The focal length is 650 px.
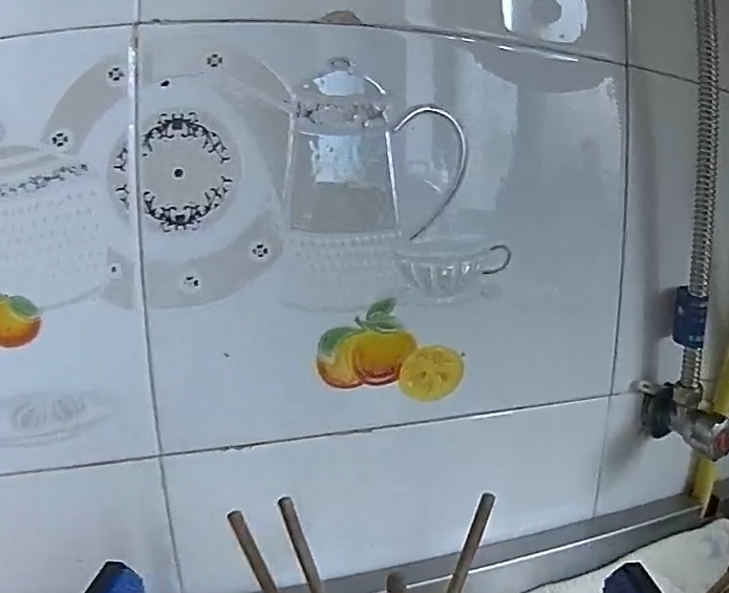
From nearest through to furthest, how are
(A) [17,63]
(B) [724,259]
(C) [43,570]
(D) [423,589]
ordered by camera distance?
(A) [17,63] → (C) [43,570] → (D) [423,589] → (B) [724,259]

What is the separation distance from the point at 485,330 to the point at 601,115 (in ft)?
0.58

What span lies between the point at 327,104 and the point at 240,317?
134 mm

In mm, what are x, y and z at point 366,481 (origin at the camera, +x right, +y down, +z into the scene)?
(1, 122, 416)

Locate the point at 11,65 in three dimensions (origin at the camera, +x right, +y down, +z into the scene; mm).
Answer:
(-192, -134, 302)

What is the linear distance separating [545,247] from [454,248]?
0.230ft

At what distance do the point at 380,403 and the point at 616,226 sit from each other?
0.709 ft

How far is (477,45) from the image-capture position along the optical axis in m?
0.39

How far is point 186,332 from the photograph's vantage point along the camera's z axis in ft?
1.18

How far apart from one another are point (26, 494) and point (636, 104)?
1.615 ft

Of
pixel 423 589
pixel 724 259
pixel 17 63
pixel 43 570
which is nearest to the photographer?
pixel 17 63

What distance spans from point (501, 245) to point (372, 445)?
15.6 cm

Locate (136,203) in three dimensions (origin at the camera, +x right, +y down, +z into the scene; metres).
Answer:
(-0.125, -0.054, 0.340)

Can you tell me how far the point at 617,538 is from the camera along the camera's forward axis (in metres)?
0.47

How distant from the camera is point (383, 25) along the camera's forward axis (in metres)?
0.37

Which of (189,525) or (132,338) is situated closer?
(132,338)

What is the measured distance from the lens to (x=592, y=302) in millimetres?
452

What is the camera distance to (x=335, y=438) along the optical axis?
403 millimetres

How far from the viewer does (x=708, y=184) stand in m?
0.41

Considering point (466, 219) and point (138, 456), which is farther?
point (466, 219)

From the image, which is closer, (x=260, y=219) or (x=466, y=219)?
(x=260, y=219)

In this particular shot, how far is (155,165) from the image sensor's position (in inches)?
13.39

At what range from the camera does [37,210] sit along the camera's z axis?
321 mm
